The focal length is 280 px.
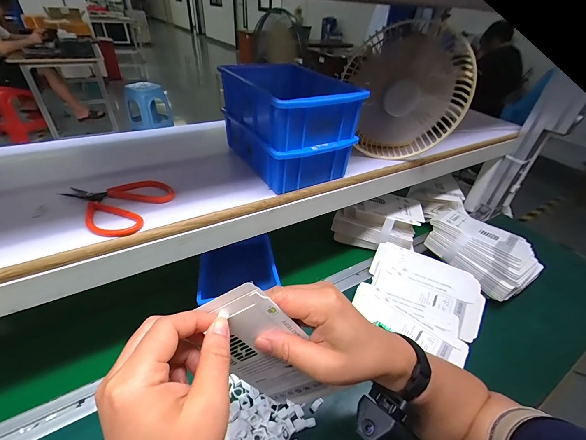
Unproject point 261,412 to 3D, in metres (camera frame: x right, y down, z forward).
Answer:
(-0.041, 0.245, 0.358)

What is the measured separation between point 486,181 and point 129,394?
0.881 metres

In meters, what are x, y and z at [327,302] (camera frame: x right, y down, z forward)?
(0.027, 0.063, 0.215)

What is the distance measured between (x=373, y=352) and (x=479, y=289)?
40.3 centimetres

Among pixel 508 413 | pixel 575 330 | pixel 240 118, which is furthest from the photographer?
pixel 575 330

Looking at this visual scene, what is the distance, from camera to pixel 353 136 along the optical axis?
1.255ft

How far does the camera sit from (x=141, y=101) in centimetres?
237.5

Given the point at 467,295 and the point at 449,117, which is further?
the point at 467,295

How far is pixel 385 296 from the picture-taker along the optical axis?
522 millimetres

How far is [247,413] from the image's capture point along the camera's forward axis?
1.159ft

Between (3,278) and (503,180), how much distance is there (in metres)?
0.982

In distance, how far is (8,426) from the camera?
351 mm

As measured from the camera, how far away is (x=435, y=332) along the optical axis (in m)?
0.460

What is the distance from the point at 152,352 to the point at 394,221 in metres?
0.524

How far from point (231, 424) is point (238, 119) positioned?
40.6 cm

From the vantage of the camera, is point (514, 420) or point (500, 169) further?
point (500, 169)

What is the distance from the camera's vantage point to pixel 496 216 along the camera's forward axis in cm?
77.9

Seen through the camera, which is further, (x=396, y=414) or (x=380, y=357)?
(x=396, y=414)

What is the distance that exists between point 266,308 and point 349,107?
0.262 meters

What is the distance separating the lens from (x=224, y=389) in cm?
17.7

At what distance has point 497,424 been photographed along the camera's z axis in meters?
0.272

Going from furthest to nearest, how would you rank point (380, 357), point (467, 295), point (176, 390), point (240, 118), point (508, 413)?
point (467, 295)
point (240, 118)
point (508, 413)
point (380, 357)
point (176, 390)

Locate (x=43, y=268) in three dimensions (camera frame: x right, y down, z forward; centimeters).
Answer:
(-23.9, 4.7, 26.8)
